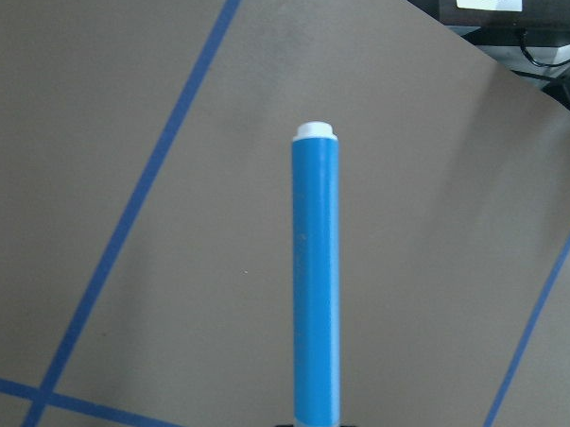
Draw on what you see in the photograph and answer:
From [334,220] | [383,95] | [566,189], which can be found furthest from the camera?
[566,189]

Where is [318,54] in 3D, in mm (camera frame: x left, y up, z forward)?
(-26, 127, 349)

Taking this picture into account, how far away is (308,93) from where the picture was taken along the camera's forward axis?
35.0cm

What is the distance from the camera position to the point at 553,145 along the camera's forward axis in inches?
16.84

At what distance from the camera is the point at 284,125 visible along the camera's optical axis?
1.139 ft

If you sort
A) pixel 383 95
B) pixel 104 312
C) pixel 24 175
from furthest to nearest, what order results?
1. pixel 383 95
2. pixel 104 312
3. pixel 24 175

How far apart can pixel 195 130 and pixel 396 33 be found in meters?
0.188

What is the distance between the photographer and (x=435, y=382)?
16.40 inches

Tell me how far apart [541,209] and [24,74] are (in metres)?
0.459

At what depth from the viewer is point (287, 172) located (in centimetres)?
35.2

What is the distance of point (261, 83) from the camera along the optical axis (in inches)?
13.33

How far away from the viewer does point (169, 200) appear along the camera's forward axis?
327 mm

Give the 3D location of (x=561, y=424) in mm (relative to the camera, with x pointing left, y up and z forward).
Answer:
(-299, -228, 472)

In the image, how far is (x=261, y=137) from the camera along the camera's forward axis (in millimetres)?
343

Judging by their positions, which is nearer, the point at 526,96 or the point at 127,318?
the point at 127,318

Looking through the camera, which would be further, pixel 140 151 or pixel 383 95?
pixel 383 95

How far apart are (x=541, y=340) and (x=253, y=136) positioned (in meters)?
0.361

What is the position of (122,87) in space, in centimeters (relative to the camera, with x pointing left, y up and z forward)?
(11.6, 9.0, 31.0)

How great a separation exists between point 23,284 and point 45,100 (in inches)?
5.10

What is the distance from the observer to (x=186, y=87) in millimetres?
322

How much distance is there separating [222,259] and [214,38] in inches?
6.62

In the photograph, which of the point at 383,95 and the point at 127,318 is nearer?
the point at 127,318

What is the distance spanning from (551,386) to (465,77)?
0.334 metres
